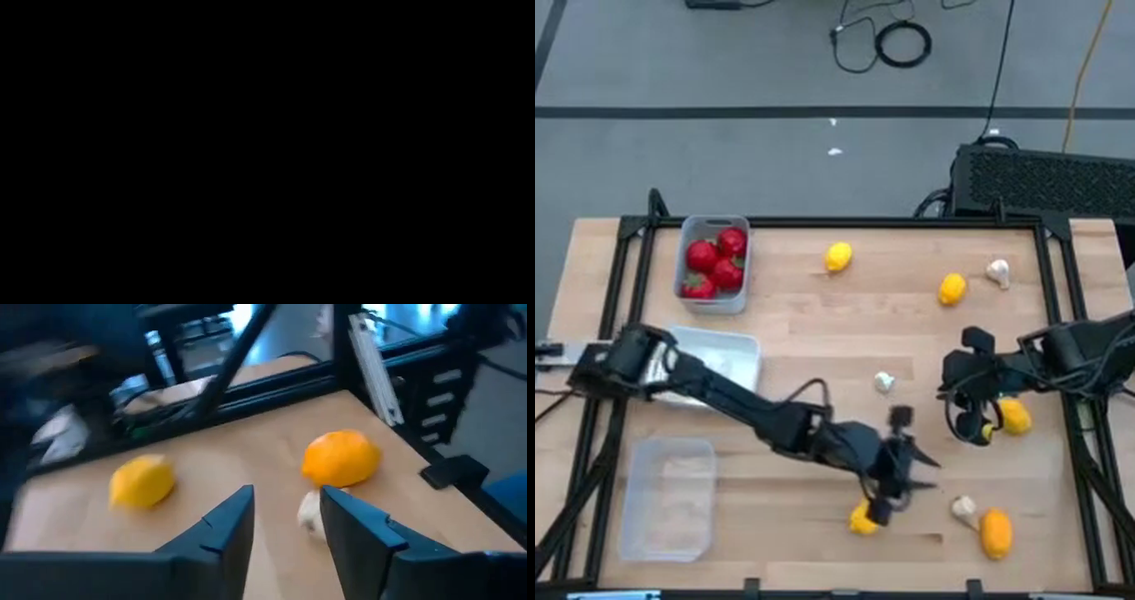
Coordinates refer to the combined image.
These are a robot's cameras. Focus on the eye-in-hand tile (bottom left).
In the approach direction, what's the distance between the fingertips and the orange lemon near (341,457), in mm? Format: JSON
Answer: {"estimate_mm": 133}
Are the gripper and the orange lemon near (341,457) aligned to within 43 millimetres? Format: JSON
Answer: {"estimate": false}
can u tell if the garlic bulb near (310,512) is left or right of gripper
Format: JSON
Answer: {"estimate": "right"}
